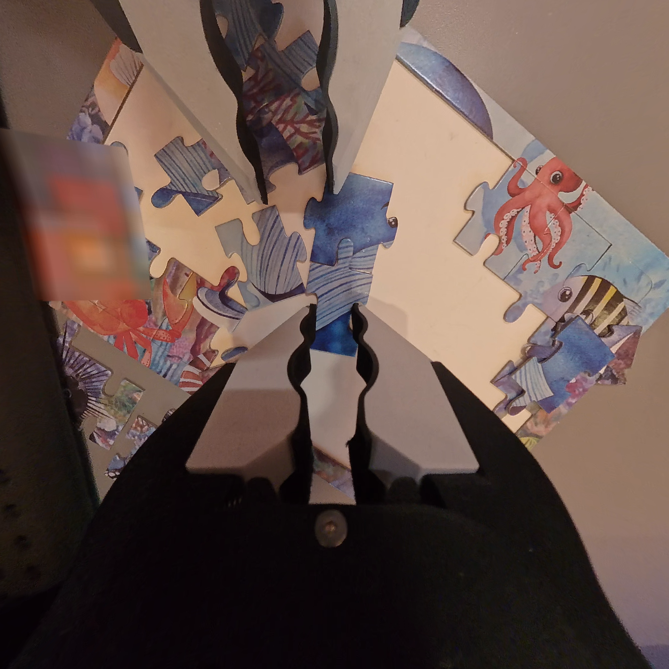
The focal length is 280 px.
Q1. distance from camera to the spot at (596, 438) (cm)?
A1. It's 16.5 cm away.

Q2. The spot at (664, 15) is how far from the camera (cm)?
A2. 12.5 cm.

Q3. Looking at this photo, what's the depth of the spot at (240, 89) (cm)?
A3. Estimated at 9.3 cm.

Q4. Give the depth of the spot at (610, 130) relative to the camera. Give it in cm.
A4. 13.4 cm or so.

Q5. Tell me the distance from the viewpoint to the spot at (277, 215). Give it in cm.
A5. Its depth is about 14.2 cm.

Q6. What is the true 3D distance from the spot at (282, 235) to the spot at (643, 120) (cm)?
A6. Close to 18.1 cm.

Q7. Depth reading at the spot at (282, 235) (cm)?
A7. Maybe 14.4 cm.

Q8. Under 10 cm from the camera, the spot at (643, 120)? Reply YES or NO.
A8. NO

